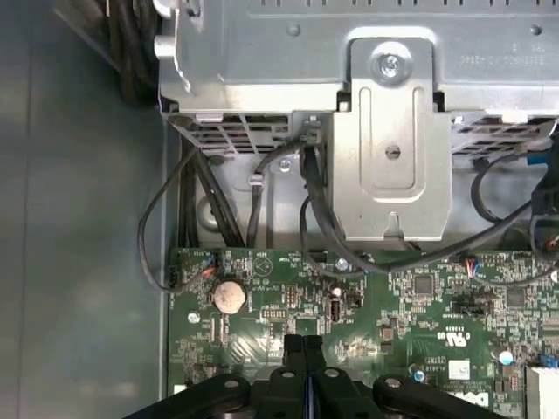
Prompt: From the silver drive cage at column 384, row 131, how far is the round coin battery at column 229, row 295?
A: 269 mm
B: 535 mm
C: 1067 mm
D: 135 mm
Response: D

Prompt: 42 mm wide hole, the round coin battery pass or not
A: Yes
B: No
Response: A

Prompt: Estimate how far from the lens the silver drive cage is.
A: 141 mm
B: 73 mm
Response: A

